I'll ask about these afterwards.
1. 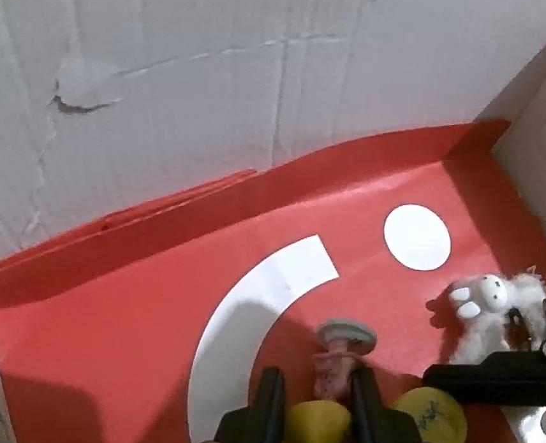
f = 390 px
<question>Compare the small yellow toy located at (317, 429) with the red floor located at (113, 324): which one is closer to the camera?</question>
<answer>The small yellow toy</answer>
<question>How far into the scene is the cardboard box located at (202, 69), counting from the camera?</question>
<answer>100 millimeters</answer>
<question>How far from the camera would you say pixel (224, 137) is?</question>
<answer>124 millimeters</answer>
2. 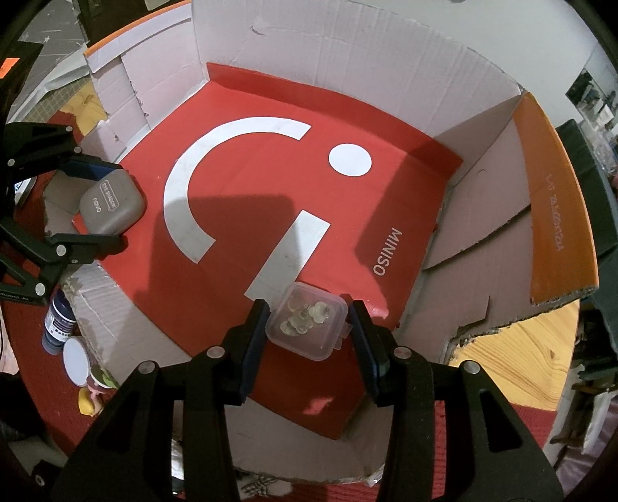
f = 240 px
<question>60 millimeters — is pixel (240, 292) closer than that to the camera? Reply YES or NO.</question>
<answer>NO</answer>
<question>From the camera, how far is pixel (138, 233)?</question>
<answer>127 millimeters</answer>
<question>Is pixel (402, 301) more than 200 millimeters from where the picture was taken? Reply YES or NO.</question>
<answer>NO</answer>
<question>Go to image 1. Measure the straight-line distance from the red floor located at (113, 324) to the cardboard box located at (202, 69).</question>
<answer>89 millimeters</answer>
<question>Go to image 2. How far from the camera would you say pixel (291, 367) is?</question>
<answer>113 millimeters</answer>
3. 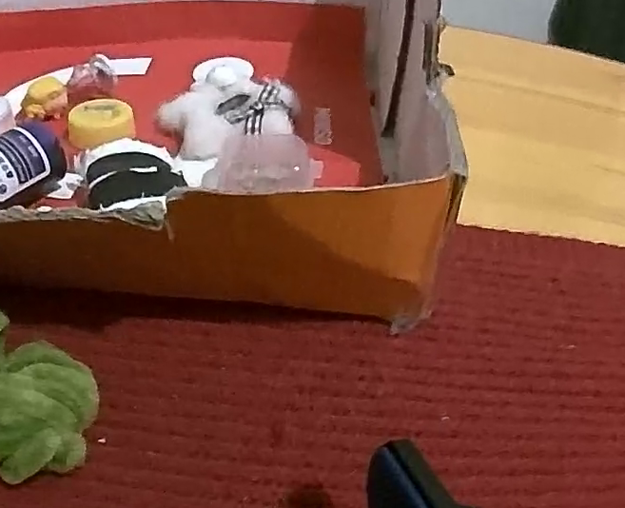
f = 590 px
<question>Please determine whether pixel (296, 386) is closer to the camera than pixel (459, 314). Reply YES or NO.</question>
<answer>YES</answer>
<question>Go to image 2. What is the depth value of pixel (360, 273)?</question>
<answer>132 millimeters</answer>
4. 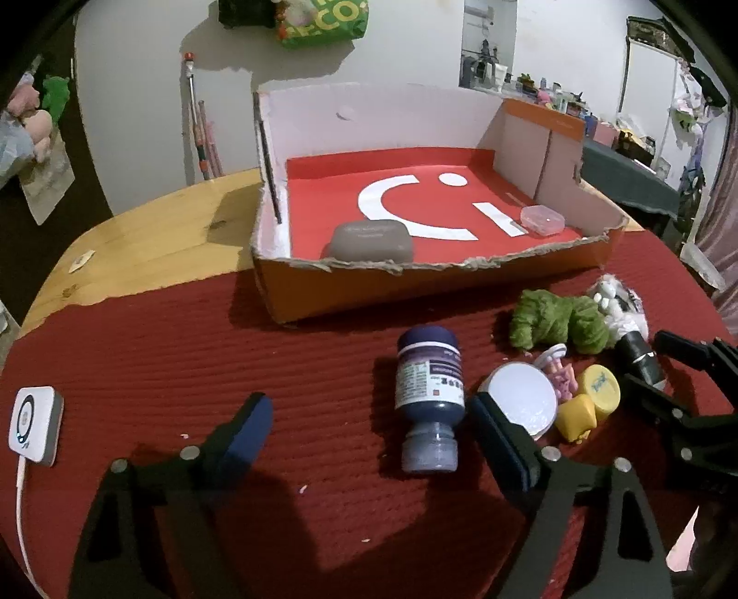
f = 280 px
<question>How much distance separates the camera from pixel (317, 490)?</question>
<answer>97 millimeters</answer>
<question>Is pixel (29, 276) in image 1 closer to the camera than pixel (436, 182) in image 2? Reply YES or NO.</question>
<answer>YES</answer>
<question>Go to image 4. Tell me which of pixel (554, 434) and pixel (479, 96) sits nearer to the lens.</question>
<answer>Pixel (554, 434)</answer>
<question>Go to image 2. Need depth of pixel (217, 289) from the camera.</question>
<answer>125 millimeters</answer>
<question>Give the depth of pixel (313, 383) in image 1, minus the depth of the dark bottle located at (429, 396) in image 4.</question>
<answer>24 millimeters</answer>
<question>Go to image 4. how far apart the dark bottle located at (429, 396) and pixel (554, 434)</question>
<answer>72 millimeters</answer>
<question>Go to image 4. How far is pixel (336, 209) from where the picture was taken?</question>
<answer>220 millimeters</answer>
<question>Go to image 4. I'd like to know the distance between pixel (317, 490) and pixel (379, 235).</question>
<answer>132 millimeters</answer>
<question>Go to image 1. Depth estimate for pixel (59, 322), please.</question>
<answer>125 millimeters</answer>
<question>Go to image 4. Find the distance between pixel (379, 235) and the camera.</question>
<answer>156 millimeters</answer>
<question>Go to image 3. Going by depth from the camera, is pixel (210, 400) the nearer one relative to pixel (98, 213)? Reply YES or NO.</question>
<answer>NO</answer>
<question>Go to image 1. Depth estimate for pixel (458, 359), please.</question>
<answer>127 millimeters</answer>
